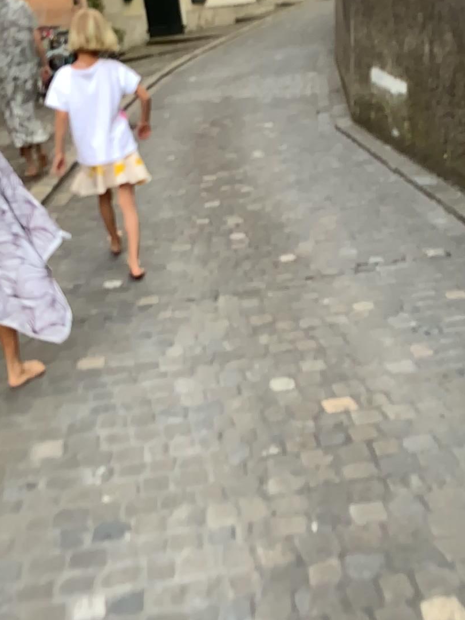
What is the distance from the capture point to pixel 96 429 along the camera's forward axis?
9.83 feet

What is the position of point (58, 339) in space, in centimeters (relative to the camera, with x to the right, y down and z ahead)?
(-59, 10, 316)

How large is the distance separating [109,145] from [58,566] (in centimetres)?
236

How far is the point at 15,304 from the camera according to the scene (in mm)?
3039

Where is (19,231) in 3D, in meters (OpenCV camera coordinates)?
(-0.72, -0.27, 3.08)

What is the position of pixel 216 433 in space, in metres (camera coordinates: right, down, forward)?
(-0.05, 0.38, 2.90)

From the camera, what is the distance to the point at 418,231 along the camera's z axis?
15.2 ft

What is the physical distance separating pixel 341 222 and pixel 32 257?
2196 millimetres

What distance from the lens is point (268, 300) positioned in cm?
395

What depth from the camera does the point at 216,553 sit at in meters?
2.33

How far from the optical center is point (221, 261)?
4469 mm

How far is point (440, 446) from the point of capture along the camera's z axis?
2691 mm

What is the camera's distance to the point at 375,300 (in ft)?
12.5

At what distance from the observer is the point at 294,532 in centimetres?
238
